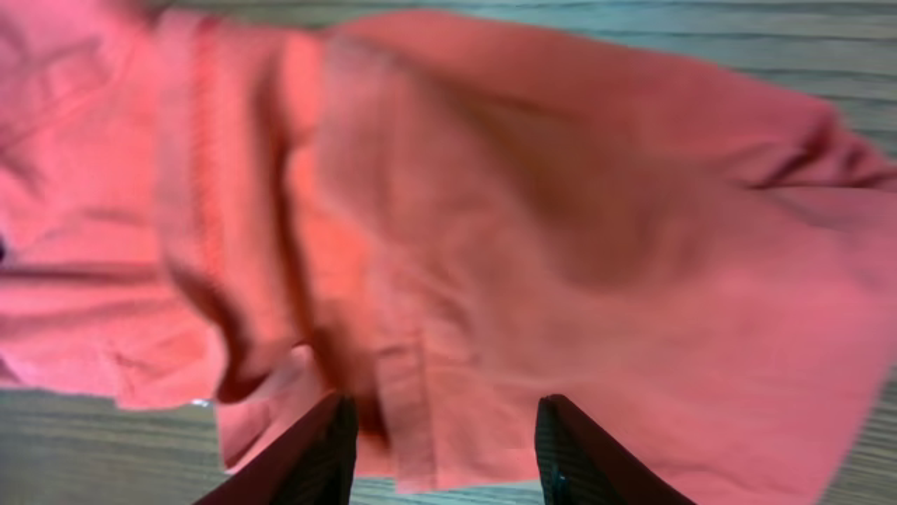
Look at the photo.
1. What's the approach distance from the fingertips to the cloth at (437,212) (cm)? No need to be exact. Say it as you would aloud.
nine centimetres
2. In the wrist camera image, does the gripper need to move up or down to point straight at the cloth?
up
